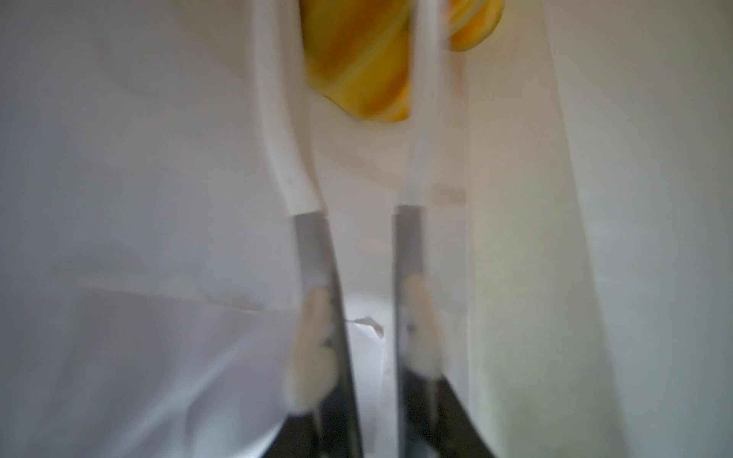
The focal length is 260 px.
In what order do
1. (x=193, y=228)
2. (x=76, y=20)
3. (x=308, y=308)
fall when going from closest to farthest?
(x=308, y=308) → (x=76, y=20) → (x=193, y=228)

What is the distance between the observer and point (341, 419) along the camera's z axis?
0.068 metres

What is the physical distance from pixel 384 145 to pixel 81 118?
155 mm

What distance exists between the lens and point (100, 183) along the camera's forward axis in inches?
4.52

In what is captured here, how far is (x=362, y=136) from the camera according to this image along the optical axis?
17.9 centimetres

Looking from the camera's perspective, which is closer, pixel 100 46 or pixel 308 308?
pixel 308 308

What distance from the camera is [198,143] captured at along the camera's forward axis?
13.1 cm

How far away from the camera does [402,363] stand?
0.074 metres

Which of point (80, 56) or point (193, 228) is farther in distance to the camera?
point (193, 228)

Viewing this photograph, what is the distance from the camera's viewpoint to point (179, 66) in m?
0.119

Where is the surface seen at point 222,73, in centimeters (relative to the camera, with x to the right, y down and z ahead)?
(-7.4, -7.1, 12.8)

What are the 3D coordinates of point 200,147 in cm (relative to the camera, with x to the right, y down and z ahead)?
(-8.7, -3.7, 13.1)

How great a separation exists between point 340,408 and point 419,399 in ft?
0.070

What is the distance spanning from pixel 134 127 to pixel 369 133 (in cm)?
12.6

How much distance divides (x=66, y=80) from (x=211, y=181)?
0.195ft

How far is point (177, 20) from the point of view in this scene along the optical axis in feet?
0.375

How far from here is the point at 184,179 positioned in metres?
0.131
